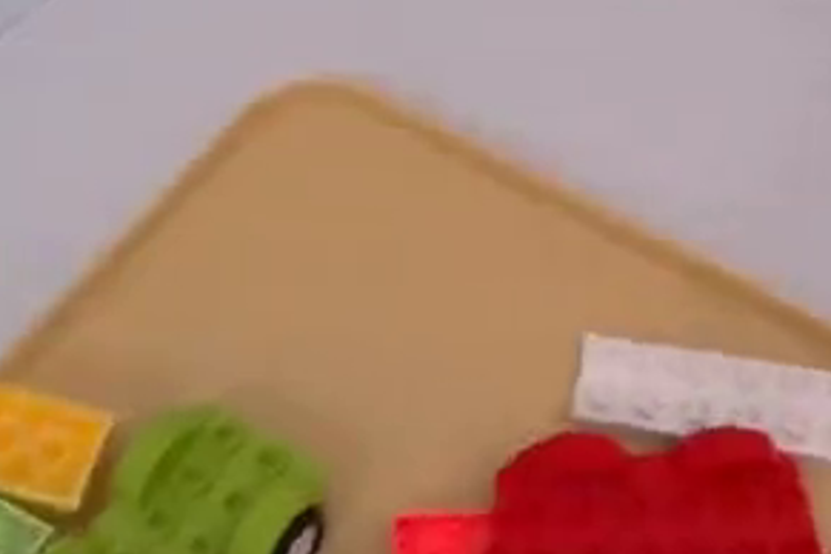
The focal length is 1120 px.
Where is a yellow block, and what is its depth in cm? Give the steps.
Position in the image: (24, 441)
Edges: (6, 493), (38, 392)
Span in the image = √((38 − 6)² + (493 − 392)²) = 106 px
Actual span ≈ 3.2 cm
Distance from the camera = focal length × actual span ÷ span in the image = 1120 × 3.2 ÷ 106 = 33.8 cm
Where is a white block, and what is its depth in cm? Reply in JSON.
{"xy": [721, 401], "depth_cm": 36.0}
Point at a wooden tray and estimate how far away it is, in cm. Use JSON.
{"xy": [364, 118], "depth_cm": 42.8}
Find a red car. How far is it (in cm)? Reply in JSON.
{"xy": [658, 544], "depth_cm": 31.5}
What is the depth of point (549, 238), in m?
0.401
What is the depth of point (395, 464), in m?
0.358
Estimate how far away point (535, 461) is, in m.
0.323
